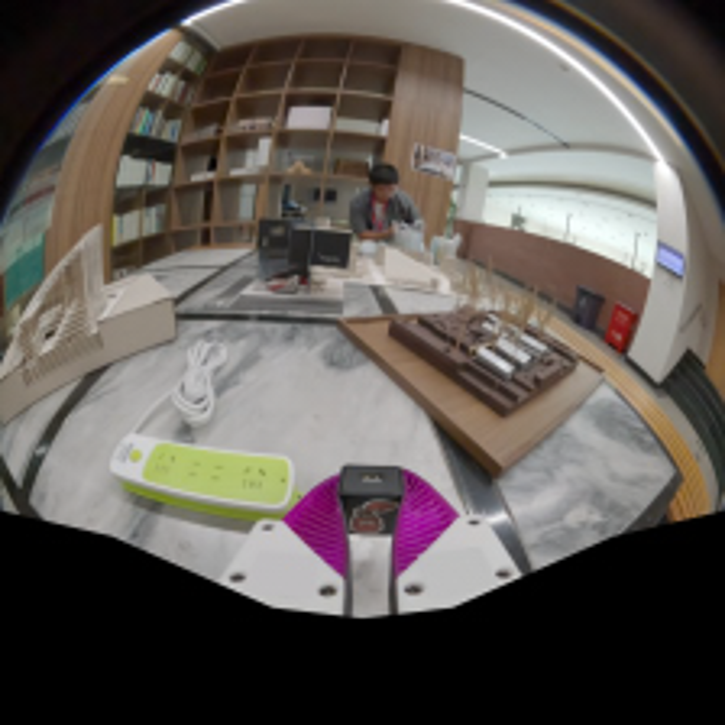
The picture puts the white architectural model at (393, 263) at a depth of 114.2 cm.
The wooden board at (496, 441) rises 2.2 cm from the table.
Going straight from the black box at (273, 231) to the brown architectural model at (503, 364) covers 73.1 cm.
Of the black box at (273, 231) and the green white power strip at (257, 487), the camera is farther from the black box.
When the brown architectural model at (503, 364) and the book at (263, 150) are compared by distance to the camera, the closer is the brown architectural model.
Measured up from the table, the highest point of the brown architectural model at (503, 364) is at 5.1 cm.
